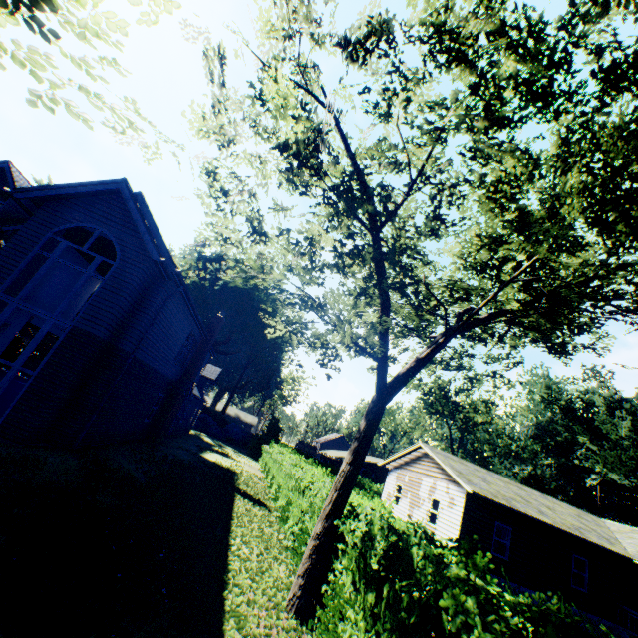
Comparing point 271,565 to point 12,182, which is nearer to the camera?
point 271,565

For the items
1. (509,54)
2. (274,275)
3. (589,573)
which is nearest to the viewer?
(509,54)

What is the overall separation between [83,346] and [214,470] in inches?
452

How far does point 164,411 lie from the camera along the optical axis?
19234 mm

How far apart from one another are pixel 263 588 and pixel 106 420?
9.04 m

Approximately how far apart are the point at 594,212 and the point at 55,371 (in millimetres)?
14790

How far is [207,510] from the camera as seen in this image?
1083 centimetres

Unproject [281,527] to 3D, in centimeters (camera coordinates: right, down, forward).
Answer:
(-144, 806, 1230)

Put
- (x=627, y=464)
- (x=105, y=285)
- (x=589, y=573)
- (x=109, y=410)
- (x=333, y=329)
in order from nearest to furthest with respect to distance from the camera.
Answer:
(x=333, y=329), (x=105, y=285), (x=109, y=410), (x=589, y=573), (x=627, y=464)

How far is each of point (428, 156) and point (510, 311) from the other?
4.83 meters

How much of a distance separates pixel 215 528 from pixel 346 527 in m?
4.50

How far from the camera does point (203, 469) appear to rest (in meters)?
17.0

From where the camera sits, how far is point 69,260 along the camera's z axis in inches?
554

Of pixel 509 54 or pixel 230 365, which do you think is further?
pixel 230 365

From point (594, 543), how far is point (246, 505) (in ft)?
61.5

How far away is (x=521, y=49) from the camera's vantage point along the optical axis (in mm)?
5215

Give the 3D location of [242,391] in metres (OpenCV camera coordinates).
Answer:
(-18.87, 17.88, 78.94)

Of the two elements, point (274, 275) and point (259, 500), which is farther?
point (259, 500)

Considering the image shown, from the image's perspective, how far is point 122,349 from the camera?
11.4m

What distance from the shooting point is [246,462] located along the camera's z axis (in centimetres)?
2914

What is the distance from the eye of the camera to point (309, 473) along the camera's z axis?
493 inches

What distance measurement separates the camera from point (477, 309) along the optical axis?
740 centimetres

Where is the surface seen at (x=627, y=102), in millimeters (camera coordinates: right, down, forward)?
(6147, -4320, 6355)
